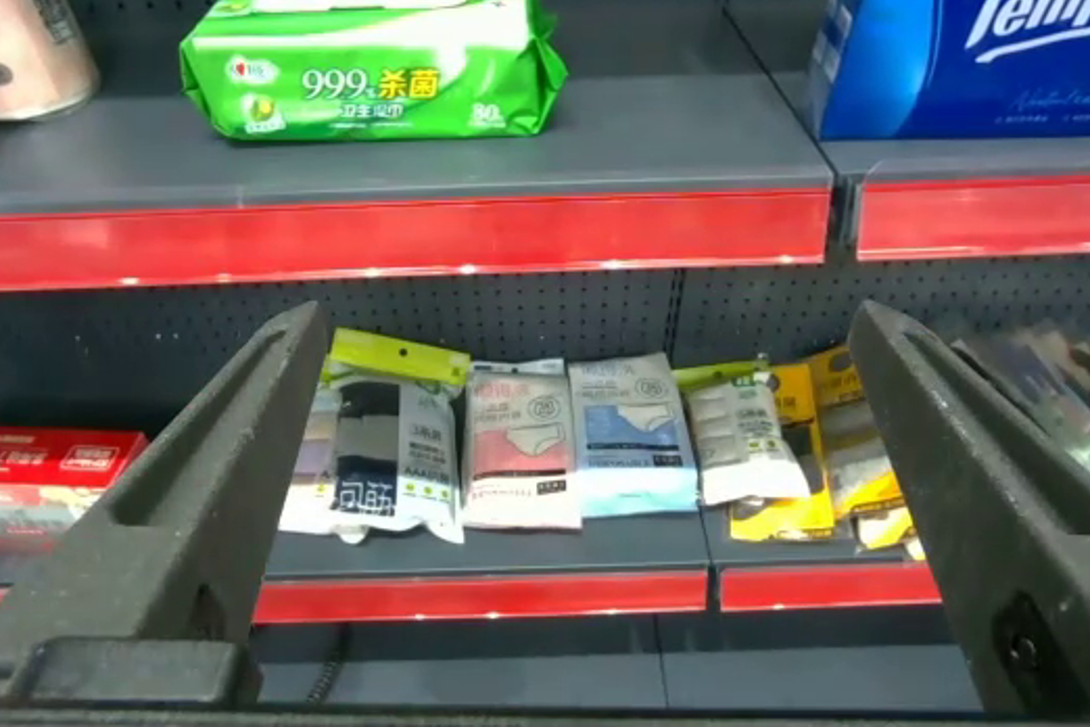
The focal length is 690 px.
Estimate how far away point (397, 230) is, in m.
0.36
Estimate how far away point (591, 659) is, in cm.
98.5
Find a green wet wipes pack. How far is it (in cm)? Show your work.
Location: (372, 59)
Edge pixels: (180, 58), (562, 58)
Span in the image = 562 − 180 = 382 px
Physical span ≈ 20.4 cm
Depth = focal length × physical span ÷ span in the image = 690 × 20.4 ÷ 382 = 36.8 cm
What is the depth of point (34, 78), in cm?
43.4
